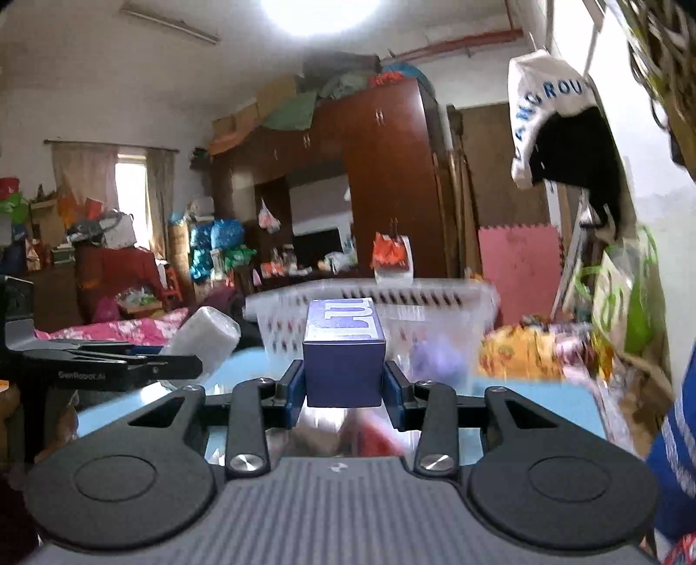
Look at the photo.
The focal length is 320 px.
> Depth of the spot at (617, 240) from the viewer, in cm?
The depth is 100.6 cm.
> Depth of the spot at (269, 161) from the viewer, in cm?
The depth is 320.3 cm.
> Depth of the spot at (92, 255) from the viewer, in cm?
The depth is 240.7 cm.
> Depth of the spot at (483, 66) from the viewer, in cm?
The depth is 241.1 cm.
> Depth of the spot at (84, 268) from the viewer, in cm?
The depth is 233.3 cm.
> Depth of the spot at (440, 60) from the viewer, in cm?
The depth is 261.2 cm.
